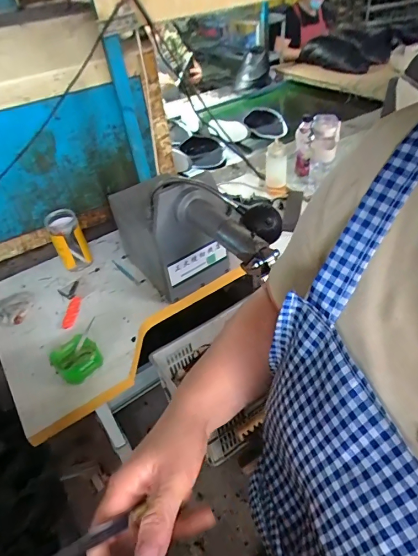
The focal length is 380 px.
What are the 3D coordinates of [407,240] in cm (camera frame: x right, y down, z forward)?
(11.5, -2.2, 21.9)

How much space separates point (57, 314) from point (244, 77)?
2.273 metres

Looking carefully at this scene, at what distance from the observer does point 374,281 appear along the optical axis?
0.232 meters

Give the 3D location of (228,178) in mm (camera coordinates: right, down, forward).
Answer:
(78, -412, 1559)

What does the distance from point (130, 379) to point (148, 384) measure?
70.8 cm

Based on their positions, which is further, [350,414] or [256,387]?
[256,387]

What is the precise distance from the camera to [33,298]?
1.084 meters

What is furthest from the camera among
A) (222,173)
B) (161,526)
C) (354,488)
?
(222,173)

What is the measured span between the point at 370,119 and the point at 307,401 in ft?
6.443

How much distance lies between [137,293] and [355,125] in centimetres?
144.3

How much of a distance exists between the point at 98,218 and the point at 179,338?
22.02 inches

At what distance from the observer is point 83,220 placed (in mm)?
1362

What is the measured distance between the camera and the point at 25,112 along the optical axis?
112.0 cm

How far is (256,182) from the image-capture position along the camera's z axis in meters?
1.452

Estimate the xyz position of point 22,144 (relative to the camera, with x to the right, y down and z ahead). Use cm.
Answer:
(-61.1, -43.8, 123.9)

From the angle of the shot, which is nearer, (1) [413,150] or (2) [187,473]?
(1) [413,150]

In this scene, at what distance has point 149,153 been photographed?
4.578ft

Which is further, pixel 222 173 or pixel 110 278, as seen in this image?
pixel 222 173

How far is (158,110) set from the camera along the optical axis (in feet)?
4.184

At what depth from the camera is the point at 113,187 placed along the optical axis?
4.941 feet

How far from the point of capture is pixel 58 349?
840 millimetres

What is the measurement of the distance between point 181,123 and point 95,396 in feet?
6.147

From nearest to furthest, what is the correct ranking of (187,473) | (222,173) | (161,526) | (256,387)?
(161,526)
(187,473)
(256,387)
(222,173)
